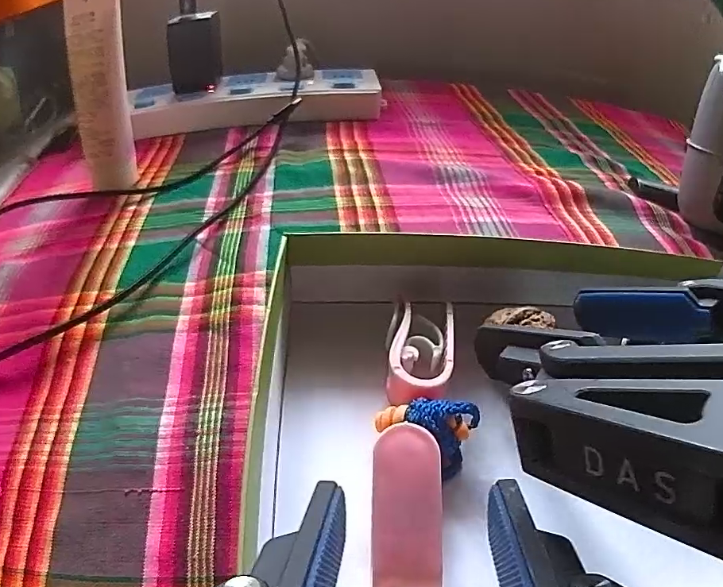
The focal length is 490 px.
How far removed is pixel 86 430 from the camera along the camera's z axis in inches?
6.17

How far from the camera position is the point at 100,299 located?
209 millimetres

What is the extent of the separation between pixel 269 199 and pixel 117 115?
0.115 metres

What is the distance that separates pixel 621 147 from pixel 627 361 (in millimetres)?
379

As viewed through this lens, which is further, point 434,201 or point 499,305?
point 434,201

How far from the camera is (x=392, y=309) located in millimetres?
202

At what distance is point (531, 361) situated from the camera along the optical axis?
123mm

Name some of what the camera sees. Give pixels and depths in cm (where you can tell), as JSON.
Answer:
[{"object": "shallow box", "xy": [289, 275]}, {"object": "counter", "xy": [100, 327], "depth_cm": 19.6}]

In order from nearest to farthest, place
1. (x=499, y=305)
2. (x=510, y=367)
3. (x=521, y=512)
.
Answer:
1. (x=521, y=512)
2. (x=510, y=367)
3. (x=499, y=305)

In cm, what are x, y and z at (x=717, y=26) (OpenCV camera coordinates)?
(46.8, -40.1, 47.4)

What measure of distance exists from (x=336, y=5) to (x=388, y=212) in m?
0.358

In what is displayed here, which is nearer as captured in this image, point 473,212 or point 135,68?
point 473,212

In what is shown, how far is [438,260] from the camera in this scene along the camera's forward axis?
19.2 centimetres

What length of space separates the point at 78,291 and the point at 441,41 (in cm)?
46.9

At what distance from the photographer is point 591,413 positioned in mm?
72

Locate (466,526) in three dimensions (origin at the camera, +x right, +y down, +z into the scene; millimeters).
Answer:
(31, 69, 132)

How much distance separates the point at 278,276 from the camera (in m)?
0.168

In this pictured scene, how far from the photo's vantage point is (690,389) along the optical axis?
0.217 ft
